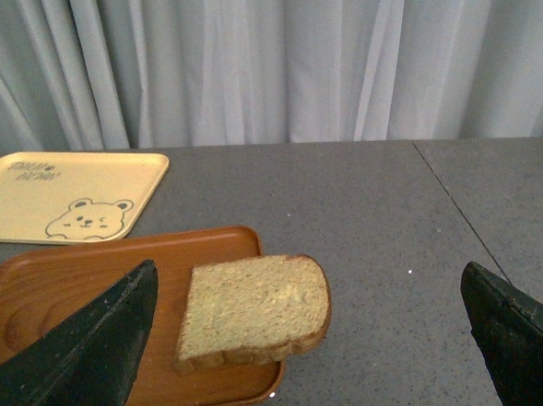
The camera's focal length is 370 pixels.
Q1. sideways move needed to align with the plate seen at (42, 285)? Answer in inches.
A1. From here, 10.9 inches to the left.

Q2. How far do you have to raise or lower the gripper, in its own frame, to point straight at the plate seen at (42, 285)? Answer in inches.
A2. Go 9.1 inches down.

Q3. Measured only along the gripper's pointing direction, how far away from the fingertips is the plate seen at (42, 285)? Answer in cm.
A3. About 22.4 centimetres along the axis.

